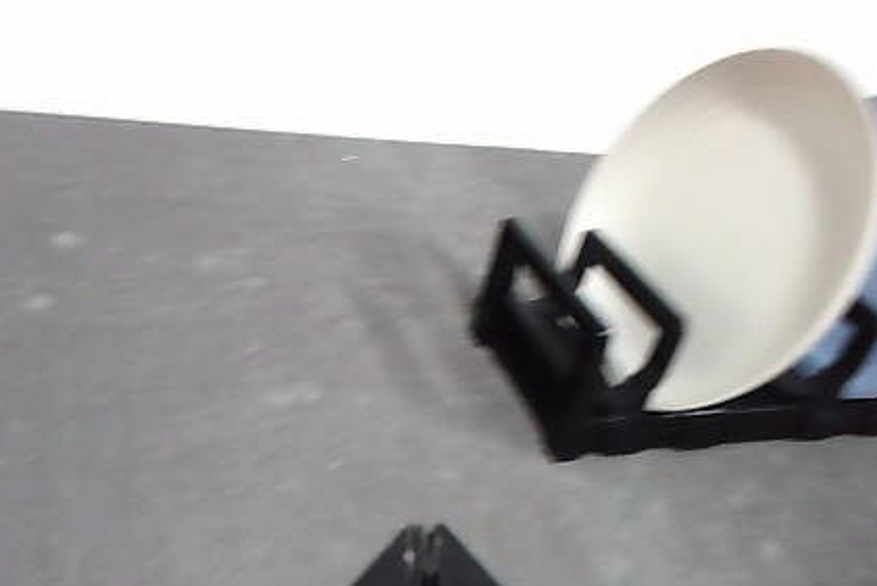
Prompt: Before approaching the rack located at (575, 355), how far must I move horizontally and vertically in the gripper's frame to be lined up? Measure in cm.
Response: 7.8 right, then 9.3 down

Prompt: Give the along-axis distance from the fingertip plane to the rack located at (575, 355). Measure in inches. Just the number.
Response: 13.4

